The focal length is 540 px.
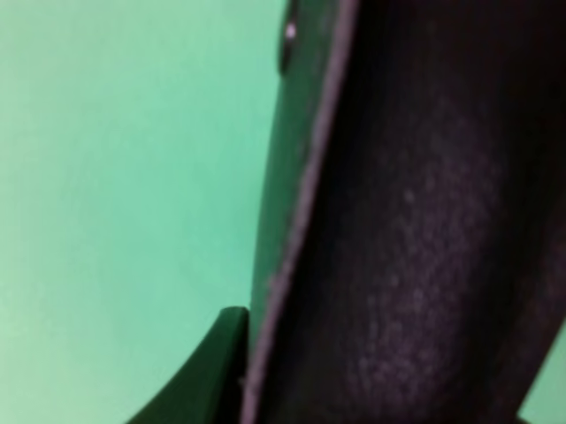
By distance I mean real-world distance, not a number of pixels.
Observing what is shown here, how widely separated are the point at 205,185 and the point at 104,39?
6.5 cm

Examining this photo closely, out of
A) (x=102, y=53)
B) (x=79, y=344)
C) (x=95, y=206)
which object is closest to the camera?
(x=102, y=53)

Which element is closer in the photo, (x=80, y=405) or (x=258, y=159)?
(x=258, y=159)

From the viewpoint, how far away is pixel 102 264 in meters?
0.229

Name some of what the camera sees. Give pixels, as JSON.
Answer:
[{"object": "case", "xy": [425, 230]}]

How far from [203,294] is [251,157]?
6.6 centimetres

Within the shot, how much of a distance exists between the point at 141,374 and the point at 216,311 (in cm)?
5.0

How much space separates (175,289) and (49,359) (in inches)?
2.75

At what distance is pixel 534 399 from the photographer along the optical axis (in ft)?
0.826

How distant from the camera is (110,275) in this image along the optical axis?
231 millimetres

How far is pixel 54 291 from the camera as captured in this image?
23.4 centimetres

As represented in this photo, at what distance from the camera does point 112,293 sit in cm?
23.4

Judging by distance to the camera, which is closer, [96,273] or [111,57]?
[111,57]

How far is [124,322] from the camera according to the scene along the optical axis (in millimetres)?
240

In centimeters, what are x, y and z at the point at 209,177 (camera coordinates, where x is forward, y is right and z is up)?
(21.5, -2.9, 1.3)

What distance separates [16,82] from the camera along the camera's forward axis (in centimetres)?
20.1

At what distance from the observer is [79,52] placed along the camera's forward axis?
197mm

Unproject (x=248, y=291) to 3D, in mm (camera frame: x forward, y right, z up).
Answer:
(234, -14, -36)
